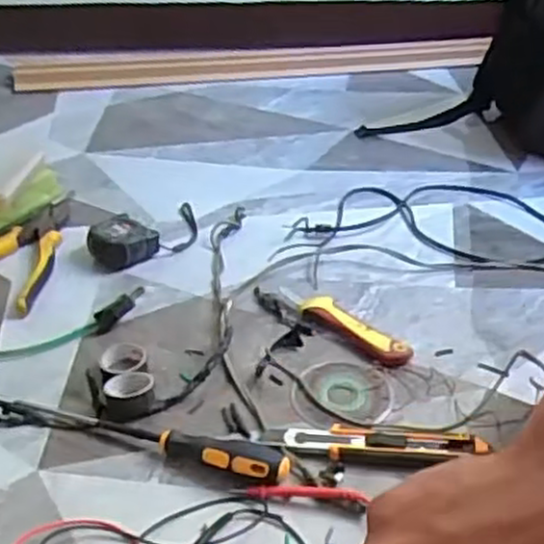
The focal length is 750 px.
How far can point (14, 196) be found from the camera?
0.89 metres

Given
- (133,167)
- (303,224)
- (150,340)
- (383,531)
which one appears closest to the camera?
(383,531)

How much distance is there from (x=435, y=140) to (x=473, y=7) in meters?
0.45

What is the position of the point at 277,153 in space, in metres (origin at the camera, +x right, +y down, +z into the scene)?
(0.010, -0.172, 1.110)

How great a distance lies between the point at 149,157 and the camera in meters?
1.09

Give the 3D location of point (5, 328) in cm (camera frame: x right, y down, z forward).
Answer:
(-27.2, 5.9, 78.7)

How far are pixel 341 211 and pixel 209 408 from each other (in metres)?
0.37

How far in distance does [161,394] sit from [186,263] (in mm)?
217

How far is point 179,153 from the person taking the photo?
110.0 cm

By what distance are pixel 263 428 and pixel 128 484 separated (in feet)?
0.40

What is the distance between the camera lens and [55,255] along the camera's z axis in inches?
34.04

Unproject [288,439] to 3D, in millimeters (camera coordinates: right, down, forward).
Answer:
(14, 143, 630)

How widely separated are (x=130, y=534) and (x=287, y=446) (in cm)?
14.4

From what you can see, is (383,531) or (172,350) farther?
(172,350)

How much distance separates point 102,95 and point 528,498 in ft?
3.82

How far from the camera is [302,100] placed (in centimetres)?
127.1

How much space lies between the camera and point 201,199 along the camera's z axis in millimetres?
986

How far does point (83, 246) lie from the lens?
886 mm

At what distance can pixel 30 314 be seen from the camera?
792 millimetres

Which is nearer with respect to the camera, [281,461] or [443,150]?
[281,461]

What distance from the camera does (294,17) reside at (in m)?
1.41

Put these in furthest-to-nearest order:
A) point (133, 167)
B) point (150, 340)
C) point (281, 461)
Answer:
point (133, 167), point (150, 340), point (281, 461)

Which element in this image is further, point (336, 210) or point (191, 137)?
point (191, 137)
